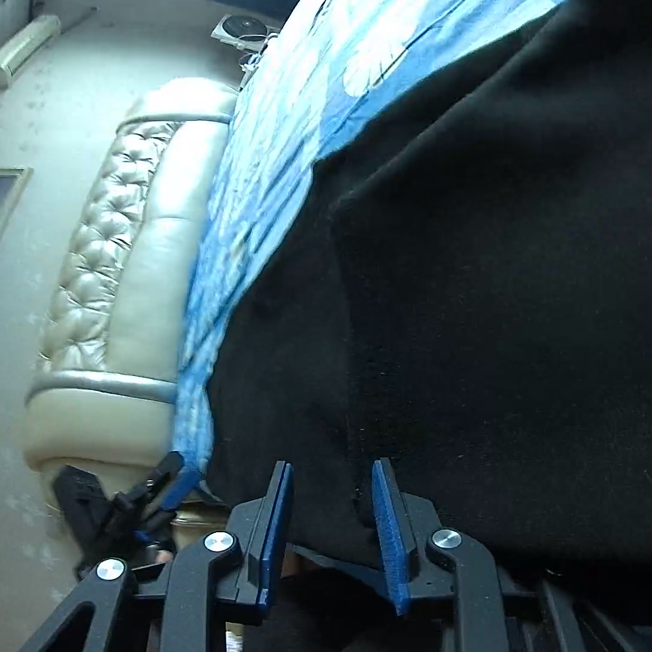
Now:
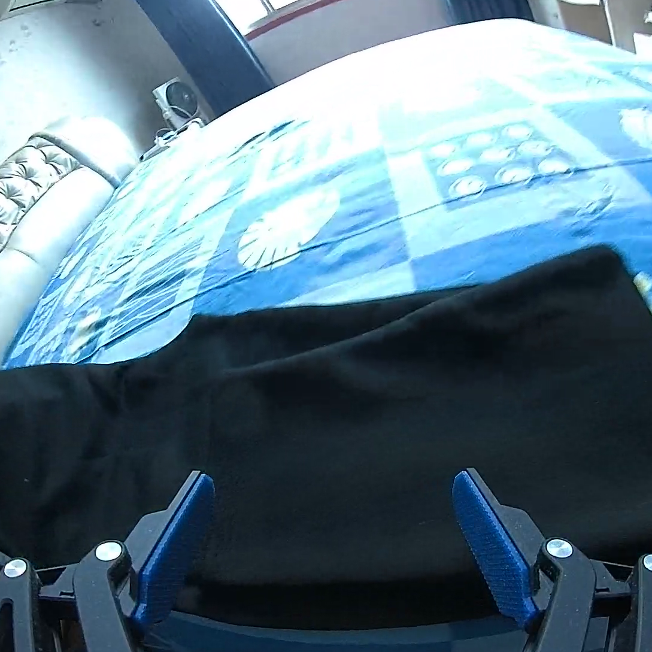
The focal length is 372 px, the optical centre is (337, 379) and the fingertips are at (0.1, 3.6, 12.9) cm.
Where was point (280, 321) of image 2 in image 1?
[406, 111]
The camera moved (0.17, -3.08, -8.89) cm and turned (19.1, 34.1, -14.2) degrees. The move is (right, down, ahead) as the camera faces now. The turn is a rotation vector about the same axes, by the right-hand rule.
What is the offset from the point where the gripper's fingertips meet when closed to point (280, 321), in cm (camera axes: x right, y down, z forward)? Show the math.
In image 1: (406, 111)
Lens distortion: too large to triangulate
Depth ~ 25.3 cm
Right of the camera = (x - centre x) * depth / focal length = (280 - 337) * 25.3 / 372 = -3.9 cm
Down from the camera = (y - centre y) * depth / focal length = (321 - 379) * 25.3 / 372 = -3.9 cm
From the fingertips = (right, down, depth) - fingertips = (-3.9, -3.9, 25.3) - (0.1, 3.6, 12.9) = (-4.0, -7.5, 12.4) cm
Between the fingers? no
